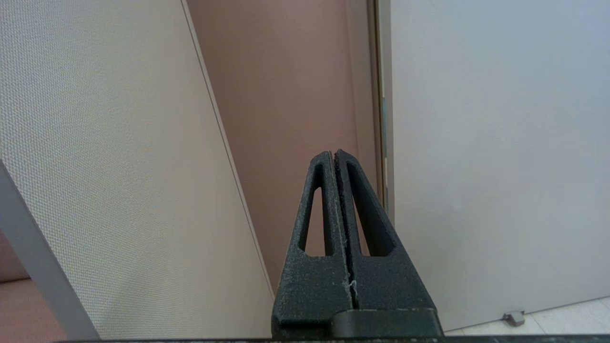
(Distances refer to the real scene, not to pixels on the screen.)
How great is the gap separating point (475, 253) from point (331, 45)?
55.2cm

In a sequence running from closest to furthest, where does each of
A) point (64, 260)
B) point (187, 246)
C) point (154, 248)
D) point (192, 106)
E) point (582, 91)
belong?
point (64, 260) < point (154, 248) < point (187, 246) < point (192, 106) < point (582, 91)

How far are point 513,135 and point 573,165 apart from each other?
155mm

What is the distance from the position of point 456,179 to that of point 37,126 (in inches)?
24.43

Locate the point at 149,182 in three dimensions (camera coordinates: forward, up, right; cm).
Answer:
(28.5, -0.5, -14.4)

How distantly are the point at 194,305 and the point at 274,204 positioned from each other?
379 millimetres

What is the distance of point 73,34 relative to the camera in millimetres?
215

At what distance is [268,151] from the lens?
0.639m

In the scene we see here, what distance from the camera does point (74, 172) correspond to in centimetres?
19.7

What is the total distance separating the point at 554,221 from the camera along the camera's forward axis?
663mm

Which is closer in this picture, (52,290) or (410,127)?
(52,290)

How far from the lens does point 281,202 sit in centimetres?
70.3

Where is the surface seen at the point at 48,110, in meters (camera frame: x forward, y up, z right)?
(0.184, 0.040, -0.155)

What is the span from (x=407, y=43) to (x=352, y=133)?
19.8 cm

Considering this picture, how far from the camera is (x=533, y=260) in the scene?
0.719 meters

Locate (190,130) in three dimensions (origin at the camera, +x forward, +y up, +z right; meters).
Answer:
(0.404, 0.060, -0.150)

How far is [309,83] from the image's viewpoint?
570 millimetres

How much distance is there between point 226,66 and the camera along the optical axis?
1.811ft

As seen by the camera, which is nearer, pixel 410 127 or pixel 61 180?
pixel 61 180

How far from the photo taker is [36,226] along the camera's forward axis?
16.8 cm

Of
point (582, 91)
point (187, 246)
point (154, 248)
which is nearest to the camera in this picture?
point (154, 248)

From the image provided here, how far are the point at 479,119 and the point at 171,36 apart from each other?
20.02 inches

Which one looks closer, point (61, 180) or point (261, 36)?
point (61, 180)
